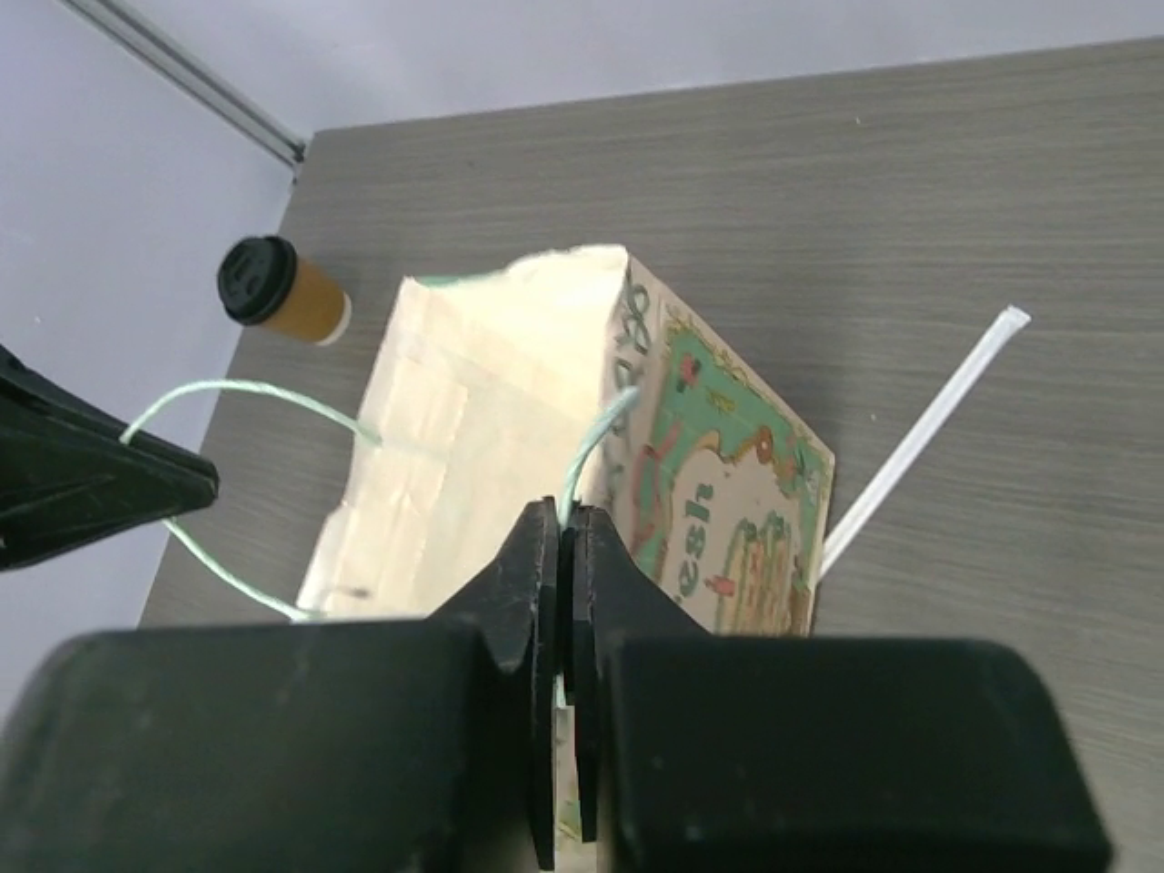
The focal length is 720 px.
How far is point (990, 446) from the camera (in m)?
0.420
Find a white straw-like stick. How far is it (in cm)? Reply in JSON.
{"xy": [1012, 319], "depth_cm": 43.3}
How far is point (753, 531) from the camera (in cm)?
34.7
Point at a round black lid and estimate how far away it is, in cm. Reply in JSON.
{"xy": [257, 273], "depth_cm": 63.4}
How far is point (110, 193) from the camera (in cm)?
72.2
